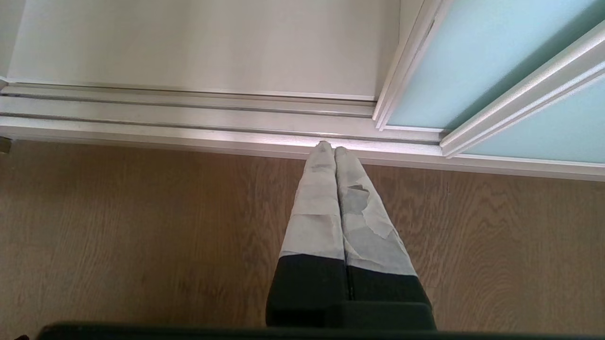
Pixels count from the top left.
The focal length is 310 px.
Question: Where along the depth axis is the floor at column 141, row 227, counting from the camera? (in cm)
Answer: Measured from the camera, the floor at column 141, row 227 is 59.2 centimeters away.

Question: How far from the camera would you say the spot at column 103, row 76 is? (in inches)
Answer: The depth of the spot at column 103, row 76 is 23.0 inches.

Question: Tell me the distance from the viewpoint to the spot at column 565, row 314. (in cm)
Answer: The z-distance from the camera to the spot at column 565, row 314 is 51.2 centimeters.

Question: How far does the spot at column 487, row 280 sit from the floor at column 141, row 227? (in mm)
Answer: The floor at column 141, row 227 and the spot at column 487, row 280 are 643 millimeters apart.

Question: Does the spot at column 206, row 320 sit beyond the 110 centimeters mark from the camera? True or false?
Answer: false

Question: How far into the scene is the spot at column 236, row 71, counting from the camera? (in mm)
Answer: Measured from the camera, the spot at column 236, row 71 is 560 millimeters away.

